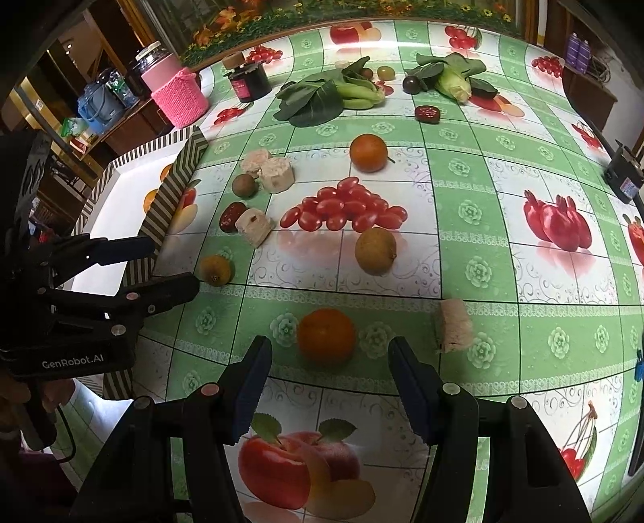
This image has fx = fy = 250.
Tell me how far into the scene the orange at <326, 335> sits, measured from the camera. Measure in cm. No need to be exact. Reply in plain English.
Looking through the camera, the orange at <326, 335> is about 12 centimeters away.
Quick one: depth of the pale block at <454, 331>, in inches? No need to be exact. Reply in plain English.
From the lens, the pale block at <454, 331> is about 4 inches away.
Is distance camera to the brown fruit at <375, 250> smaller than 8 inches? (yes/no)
yes
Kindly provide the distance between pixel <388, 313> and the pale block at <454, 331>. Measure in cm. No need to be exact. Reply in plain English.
Straight-line distance, pixel <388, 313> to the pale block at <454, 331>: 4 centimeters.
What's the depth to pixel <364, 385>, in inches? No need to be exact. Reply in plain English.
The z-distance from the camera to pixel <364, 385> is 5 inches.
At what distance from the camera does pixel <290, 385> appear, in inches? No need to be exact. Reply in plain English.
Seen from the camera, pixel <290, 385> lies at a depth of 6 inches.
